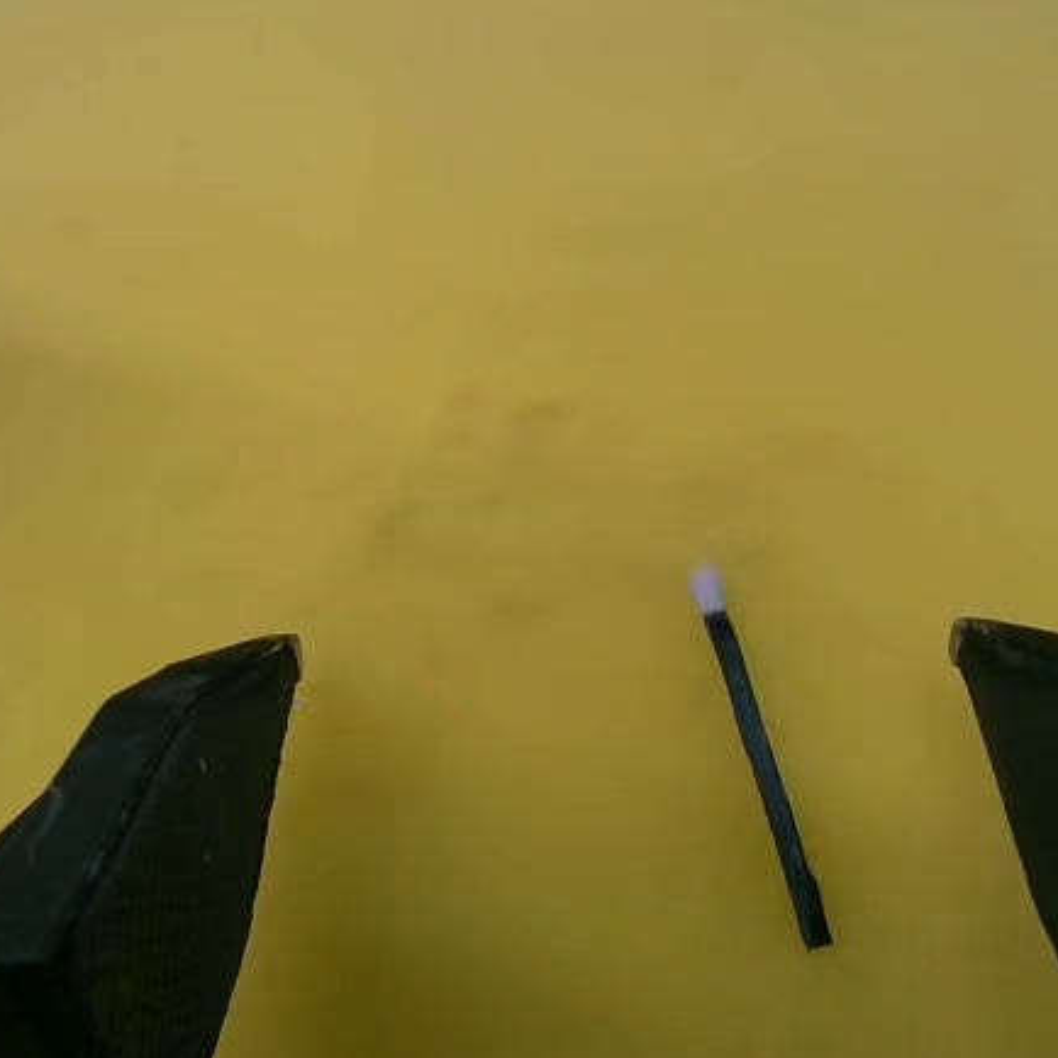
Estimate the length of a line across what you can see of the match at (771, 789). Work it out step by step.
True size ≈ 5.0 cm
Edge pixels: (701, 567), (822, 946)
Size in the image = √((822 - 701)² + (946 - 567)²) = 398 px
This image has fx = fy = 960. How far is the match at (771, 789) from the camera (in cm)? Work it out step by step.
Depth = focal length × true size / size in the image = 960 × 5.0 / 398 = 12.1 cm
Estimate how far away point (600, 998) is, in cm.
9.6
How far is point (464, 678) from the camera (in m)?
0.12
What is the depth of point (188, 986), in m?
0.07
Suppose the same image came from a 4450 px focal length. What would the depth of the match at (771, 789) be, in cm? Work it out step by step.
Depth = focal length × true size / size in the image = 4450 × 5.0 / 398 = 55.9 cm
